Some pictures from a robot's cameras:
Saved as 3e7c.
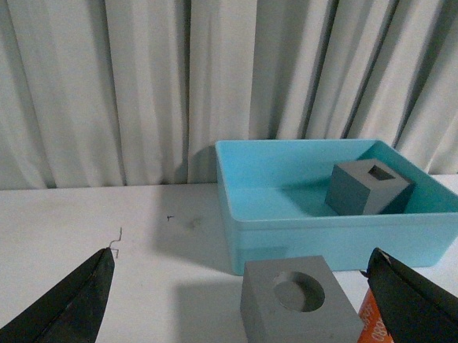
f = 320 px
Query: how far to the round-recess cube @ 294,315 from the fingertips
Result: Something like 8.6 inches.
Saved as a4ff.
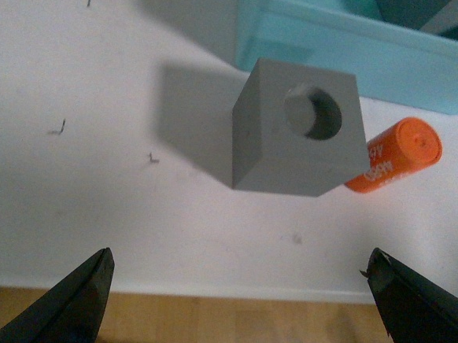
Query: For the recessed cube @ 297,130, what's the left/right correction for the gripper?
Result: Approximately 2.6 inches right.
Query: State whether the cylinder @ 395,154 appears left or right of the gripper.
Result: I'm going with right.
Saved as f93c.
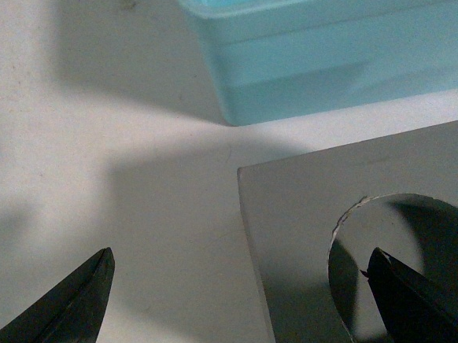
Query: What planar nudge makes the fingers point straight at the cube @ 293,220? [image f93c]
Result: Jog 0.7 inches right and 0.4 inches up.
